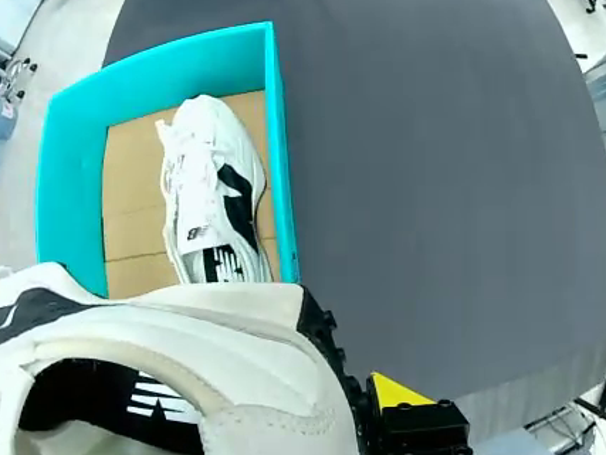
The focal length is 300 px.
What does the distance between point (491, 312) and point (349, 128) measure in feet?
1.11

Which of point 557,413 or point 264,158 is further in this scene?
point 557,413

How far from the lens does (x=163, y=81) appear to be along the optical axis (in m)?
0.32

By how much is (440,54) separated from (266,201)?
0.36 m

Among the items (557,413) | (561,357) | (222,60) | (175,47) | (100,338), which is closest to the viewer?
(100,338)

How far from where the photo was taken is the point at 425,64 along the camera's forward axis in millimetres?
389

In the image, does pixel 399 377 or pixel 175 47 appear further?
pixel 399 377

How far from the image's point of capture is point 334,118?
0.39m

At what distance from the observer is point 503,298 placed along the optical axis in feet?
1.21

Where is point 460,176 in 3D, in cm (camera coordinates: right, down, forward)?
(21.9, -7.8, 37.9)

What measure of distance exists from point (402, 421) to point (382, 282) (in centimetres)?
31.3

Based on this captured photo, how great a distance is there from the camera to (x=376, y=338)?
36.9 cm

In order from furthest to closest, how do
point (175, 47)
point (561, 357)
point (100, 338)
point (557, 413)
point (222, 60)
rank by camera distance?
point (557, 413) > point (561, 357) > point (222, 60) > point (175, 47) > point (100, 338)

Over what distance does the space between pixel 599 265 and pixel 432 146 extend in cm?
43.5

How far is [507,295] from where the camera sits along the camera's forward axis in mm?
368

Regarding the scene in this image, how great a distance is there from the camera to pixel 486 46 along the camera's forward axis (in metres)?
0.39

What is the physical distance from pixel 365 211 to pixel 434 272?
12.6cm

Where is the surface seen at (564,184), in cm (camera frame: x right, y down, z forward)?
(45.0, -9.2, 37.6)

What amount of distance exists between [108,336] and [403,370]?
39.5 centimetres

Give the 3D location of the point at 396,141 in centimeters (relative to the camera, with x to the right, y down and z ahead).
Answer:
(12.3, -12.0, 38.3)

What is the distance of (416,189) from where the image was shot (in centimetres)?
37.9

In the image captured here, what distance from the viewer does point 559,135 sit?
0.38 m
